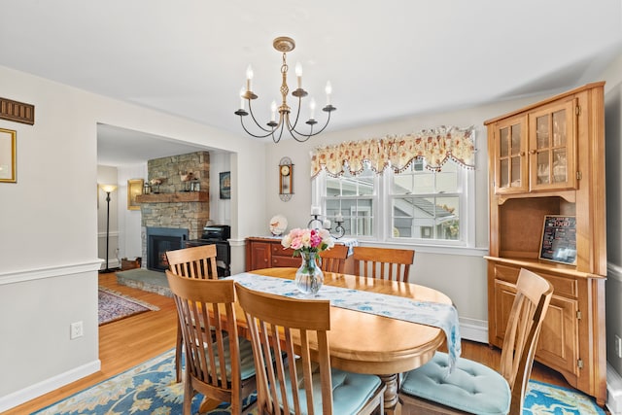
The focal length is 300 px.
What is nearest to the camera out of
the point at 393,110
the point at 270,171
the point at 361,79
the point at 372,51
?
the point at 372,51

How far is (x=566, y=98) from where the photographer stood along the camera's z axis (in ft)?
7.11

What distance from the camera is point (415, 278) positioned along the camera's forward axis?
11.1 ft

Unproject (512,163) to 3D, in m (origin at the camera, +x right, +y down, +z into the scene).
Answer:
(1.75, -0.38, 2.59)

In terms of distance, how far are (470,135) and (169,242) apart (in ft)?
17.1

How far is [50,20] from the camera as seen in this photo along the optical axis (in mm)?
1604

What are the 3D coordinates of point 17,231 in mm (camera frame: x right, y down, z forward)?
(-2119, 175, 2145)

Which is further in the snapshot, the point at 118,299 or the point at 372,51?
the point at 118,299

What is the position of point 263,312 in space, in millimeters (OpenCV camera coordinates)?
(-176, 392, 1110)

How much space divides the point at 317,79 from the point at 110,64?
1.47m

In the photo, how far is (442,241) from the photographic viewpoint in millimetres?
3291

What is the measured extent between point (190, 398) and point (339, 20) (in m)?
2.23

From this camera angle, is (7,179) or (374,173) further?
(374,173)

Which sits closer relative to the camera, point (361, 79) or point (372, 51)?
point (372, 51)

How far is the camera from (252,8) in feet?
4.92

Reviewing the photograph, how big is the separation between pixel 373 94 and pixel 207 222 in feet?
12.0

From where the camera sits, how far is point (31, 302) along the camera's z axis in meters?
2.21

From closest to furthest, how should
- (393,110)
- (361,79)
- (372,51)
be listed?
1. (372,51)
2. (361,79)
3. (393,110)

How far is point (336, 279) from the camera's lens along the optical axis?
90.9 inches

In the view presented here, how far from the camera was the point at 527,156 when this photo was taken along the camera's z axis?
2441 millimetres

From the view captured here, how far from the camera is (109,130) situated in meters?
3.88

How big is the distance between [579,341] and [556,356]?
9.5 inches

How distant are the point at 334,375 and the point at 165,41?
2.12m
